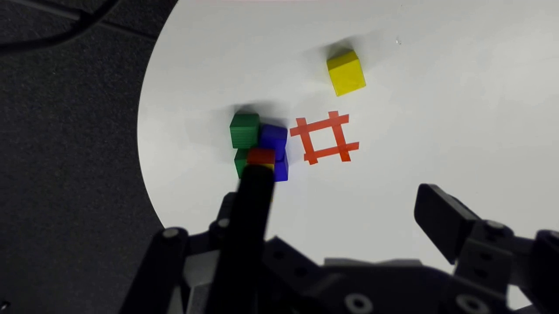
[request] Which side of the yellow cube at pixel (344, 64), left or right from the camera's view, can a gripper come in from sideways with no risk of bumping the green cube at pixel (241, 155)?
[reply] Right
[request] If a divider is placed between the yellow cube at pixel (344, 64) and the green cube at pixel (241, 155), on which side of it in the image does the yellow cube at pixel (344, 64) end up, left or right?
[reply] Right
